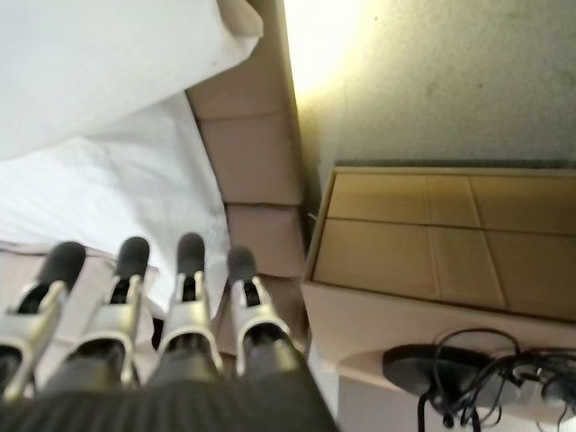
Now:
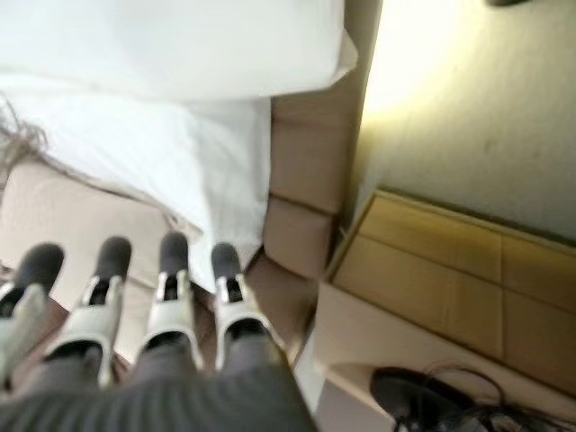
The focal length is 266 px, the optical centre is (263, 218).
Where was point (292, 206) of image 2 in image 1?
[252, 208]
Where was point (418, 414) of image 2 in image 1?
[437, 386]
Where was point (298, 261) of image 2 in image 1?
[277, 262]
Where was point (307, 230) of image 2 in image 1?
[276, 228]
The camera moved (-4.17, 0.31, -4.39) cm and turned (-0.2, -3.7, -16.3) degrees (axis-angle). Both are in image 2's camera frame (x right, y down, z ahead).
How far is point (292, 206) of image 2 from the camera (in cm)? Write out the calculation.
Match in image 1: (252, 208)
Lens distortion: small
Corrected for the turn = (252, 208) rotated by (0.2, 3.7, 16.3) degrees = (272, 207)
Shift in x = 272 - 292 = -20 px
Pixels from centre = 272 - 263 = 9 px
Depth = (focal length * move right - pixels from centre * move ahead) / shift = (266 * (-4.17) - 9 * (-4.39)) / (-20) = (-1109.22 - (-39.51)) / (-20) = -1069.71 / (-20) = 53.5 cm
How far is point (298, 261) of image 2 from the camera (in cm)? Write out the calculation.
Match in image 1: (277, 262)
Lens distortion: small
Corrected for the turn = (277, 262) rotated by (0.2, 3.7, 16.3) degrees = (281, 266)
Shift in x = 281 - 298 = -17 px
Pixels from centre = 281 - 263 = 18 px
Depth = (focal length * move right - pixels from centre * move ahead) / shift = (266 * (-4.17) - 18 * (-4.39)) / (-17) = (-1109.22 - (-79.02)) / (-17) = -1030.2 / (-17) = 60.6 cm
